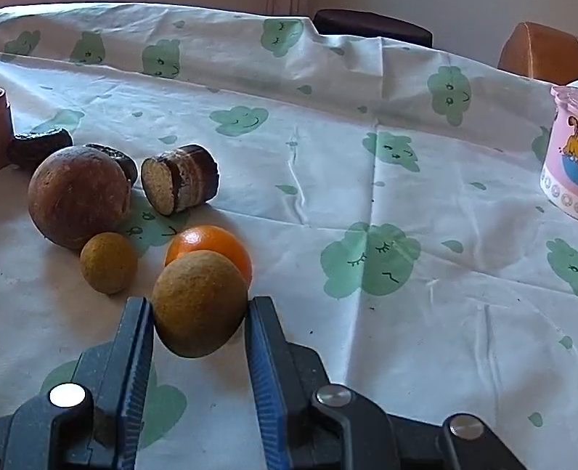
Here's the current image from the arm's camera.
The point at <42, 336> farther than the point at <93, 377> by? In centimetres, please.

7.3cm

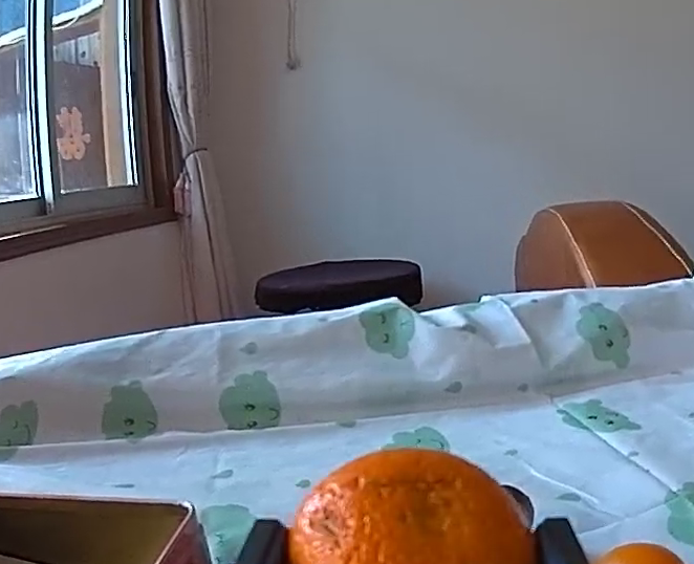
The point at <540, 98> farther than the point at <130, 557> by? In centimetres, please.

218.4cm

